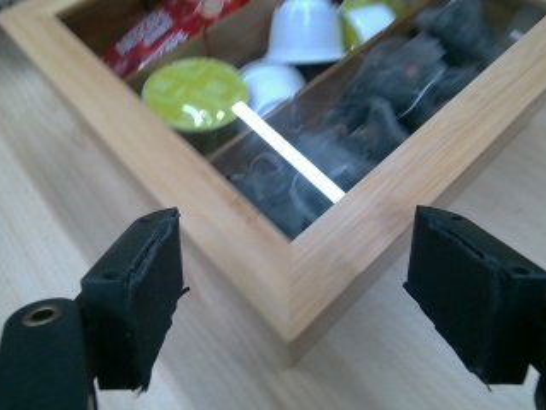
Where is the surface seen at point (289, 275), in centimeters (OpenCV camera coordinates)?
(0.5, 2.3, 12.2)

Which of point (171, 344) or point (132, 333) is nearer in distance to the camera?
point (132, 333)

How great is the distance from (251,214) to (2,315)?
6.85 inches

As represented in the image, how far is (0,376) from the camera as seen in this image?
50 millimetres

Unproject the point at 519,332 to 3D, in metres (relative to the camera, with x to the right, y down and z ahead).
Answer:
(0.045, 0.023, 0.069)

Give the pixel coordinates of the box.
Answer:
(306, 289)

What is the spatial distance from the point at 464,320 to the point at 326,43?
0.581 ft

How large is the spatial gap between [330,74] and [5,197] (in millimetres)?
224

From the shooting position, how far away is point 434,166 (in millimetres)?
141

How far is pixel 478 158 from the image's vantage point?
0.478 feet

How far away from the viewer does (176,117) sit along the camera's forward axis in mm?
177

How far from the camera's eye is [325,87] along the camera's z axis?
186 mm

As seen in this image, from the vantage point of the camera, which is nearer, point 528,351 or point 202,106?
point 528,351

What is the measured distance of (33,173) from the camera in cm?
25.2

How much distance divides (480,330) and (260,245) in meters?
0.071

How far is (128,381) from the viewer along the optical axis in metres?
0.069

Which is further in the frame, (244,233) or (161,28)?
(161,28)

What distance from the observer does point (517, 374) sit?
0.072 meters
